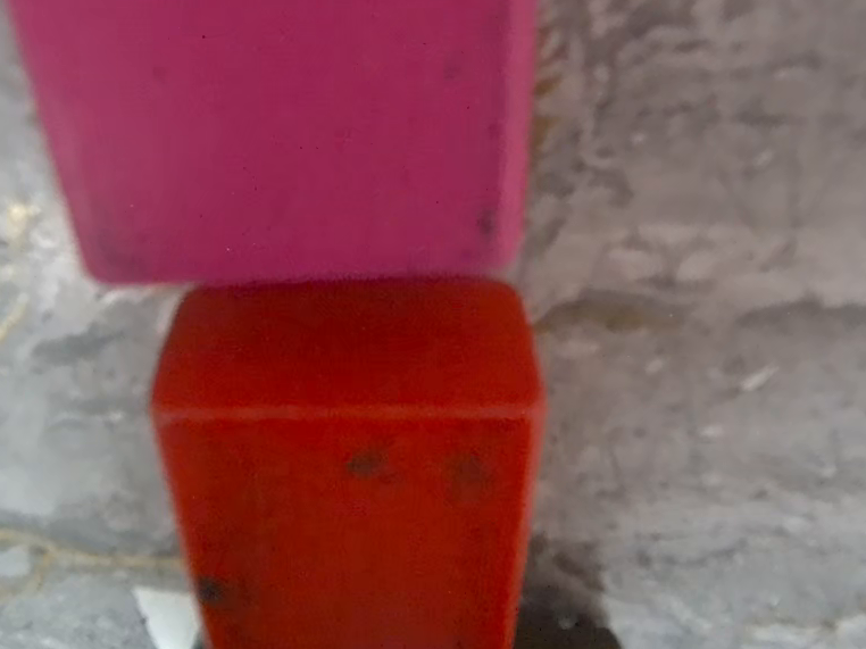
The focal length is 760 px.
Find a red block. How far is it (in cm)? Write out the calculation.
Location: (355, 517)
Edges: (181, 542), (526, 542)
Size in the image = 526 - 181 = 345 px
Actual size ≈ 2.7 cm
Depth = focal length · actual size / size in the image = 760 · 2.7 / 345 = 5.9 cm
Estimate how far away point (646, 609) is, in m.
0.09
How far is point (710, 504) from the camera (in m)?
0.08
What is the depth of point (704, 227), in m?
0.06
